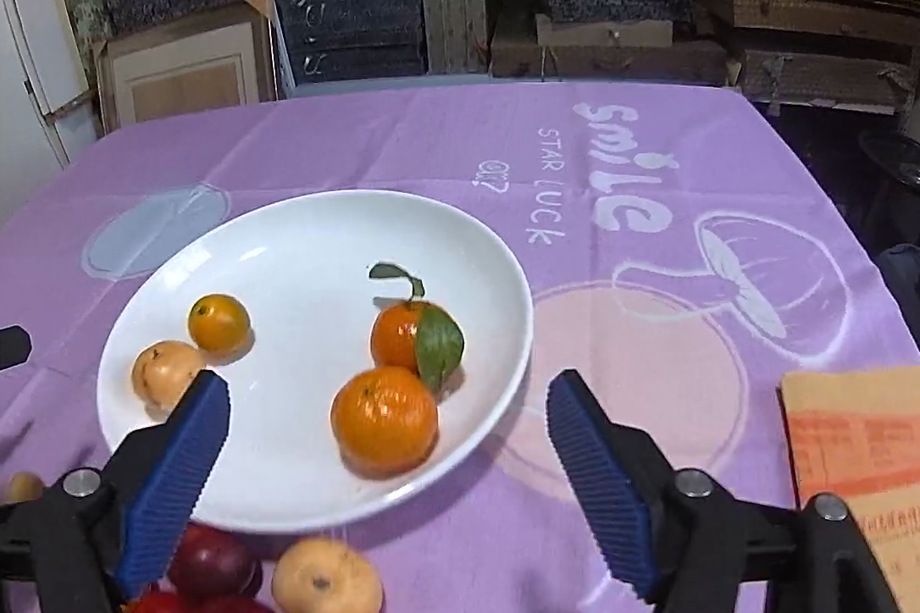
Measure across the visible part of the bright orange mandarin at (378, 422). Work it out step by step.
Real size ~ 4.7 cm
Opposite edges: (335, 437), (436, 404)
Apparent size = sqrt((436 - 335)**2 + (437 - 404)**2) = 106 px
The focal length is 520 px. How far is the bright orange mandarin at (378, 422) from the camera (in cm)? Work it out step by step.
Depth = focal length * real size / apparent size = 520 * 4.7 / 106 = 23.1 cm
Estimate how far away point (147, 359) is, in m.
0.261
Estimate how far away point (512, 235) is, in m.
0.374
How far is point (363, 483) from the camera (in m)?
0.223
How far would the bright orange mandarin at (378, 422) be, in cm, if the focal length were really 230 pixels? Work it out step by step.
Depth = focal length * real size / apparent size = 230 * 4.7 / 106 = 10.2 cm
